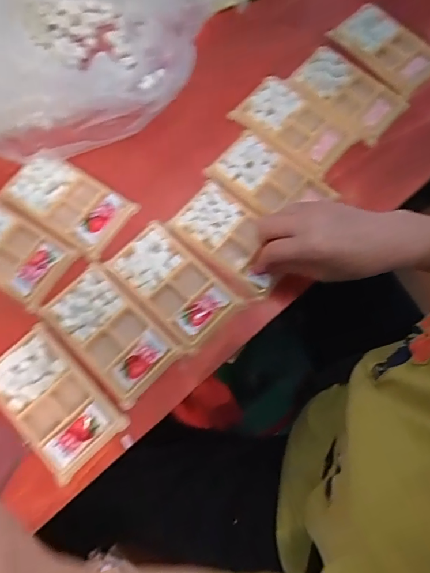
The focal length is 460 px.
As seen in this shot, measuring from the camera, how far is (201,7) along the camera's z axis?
23.78 inches

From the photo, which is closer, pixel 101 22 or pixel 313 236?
pixel 313 236

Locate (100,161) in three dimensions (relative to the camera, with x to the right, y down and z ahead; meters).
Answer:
(-0.133, -0.145, 0.533)

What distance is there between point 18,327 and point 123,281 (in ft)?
0.39

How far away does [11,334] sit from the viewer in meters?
0.47

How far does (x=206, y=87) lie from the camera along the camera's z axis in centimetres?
55.3

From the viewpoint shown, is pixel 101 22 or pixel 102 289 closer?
pixel 102 289

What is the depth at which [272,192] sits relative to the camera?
52.4 cm

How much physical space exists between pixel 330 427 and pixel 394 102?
0.40 meters

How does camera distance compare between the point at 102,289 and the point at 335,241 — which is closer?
the point at 335,241

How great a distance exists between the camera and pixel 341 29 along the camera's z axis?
610mm

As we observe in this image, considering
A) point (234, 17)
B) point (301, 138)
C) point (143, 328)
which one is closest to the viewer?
point (143, 328)

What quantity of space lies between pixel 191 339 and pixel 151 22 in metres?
0.42

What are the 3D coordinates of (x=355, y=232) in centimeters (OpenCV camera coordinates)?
(13.0, -5.0, 42.6)

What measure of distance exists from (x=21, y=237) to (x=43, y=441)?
0.22 metres

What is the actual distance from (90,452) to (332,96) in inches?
19.21

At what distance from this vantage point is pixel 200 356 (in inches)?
18.33

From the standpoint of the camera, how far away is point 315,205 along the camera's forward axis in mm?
448

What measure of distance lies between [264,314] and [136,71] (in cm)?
33.6

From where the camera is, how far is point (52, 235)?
0.50m

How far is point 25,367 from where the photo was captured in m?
0.45

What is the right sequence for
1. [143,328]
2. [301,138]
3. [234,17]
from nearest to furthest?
1. [143,328]
2. [301,138]
3. [234,17]

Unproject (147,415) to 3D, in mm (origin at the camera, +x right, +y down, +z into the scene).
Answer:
(-66, 127, 452)
